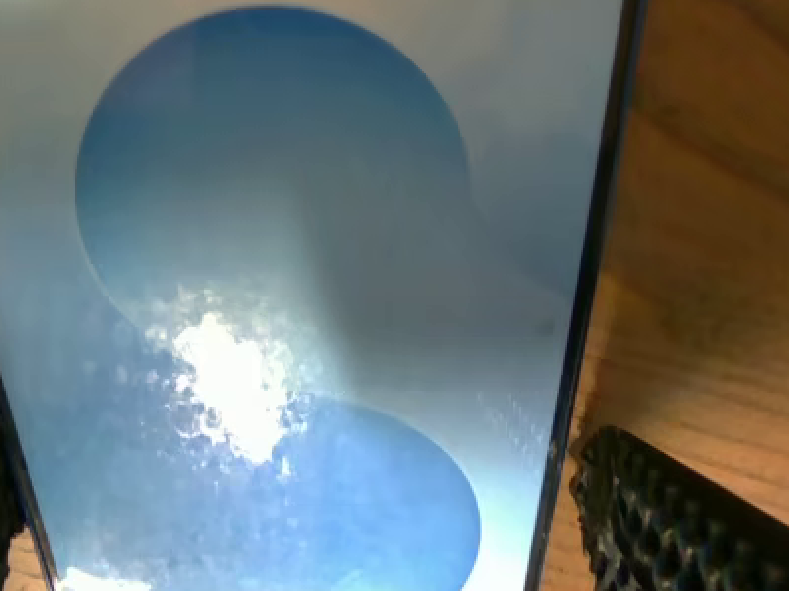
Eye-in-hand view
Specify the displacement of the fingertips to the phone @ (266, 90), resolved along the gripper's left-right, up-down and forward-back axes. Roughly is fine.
It needs 0 cm to the left, 6 cm up and 0 cm back.
